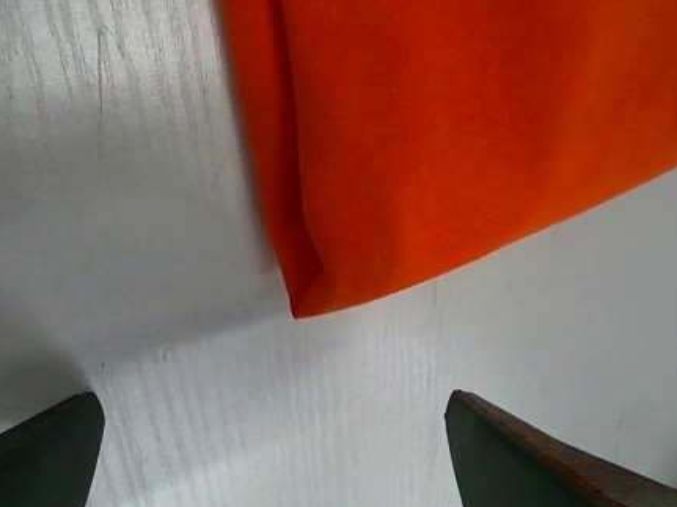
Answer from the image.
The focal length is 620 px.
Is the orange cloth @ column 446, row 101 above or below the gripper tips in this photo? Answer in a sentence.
In the photo, the orange cloth @ column 446, row 101 is above the gripper tips.

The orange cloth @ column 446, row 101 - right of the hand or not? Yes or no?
yes

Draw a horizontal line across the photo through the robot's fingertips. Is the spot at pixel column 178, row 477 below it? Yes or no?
Yes.

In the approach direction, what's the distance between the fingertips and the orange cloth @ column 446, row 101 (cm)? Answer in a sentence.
The orange cloth @ column 446, row 101 lies ahead of the gripper tips, along the gripper axis, by 4.8 centimeters.

